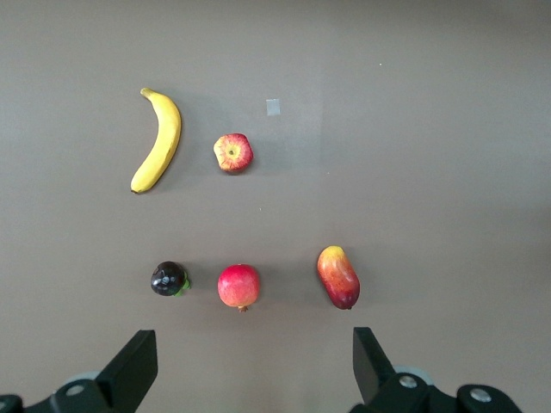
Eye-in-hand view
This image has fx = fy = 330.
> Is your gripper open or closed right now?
Open
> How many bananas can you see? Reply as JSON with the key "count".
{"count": 1}
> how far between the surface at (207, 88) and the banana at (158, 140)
0.133m
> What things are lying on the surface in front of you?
There is a banana, a red and yellow apple, a dark purple round fruit with a green end, a pinkish-red pomegranate, a red and yellow mango and a small pale square.
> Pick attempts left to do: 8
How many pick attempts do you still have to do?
I still have 8 pick attempts to do.
